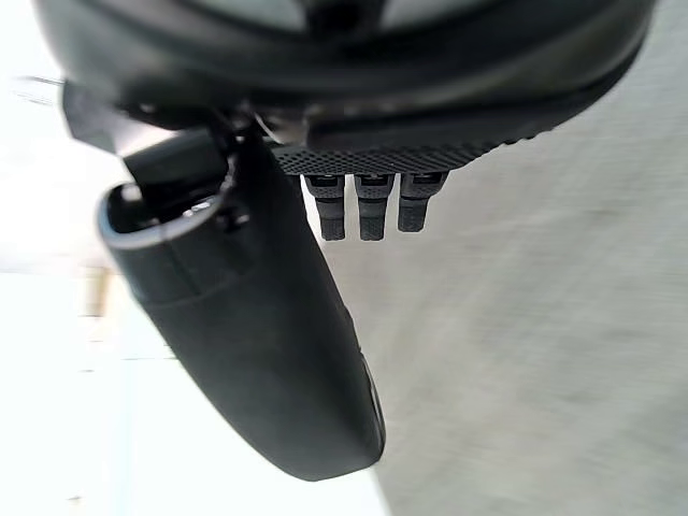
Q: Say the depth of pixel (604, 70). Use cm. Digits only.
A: 5
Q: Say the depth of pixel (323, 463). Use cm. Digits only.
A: 7
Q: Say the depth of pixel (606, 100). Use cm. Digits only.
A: 52
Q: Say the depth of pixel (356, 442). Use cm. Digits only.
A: 7
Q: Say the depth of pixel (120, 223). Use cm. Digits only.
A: 5
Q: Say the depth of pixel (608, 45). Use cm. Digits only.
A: 5
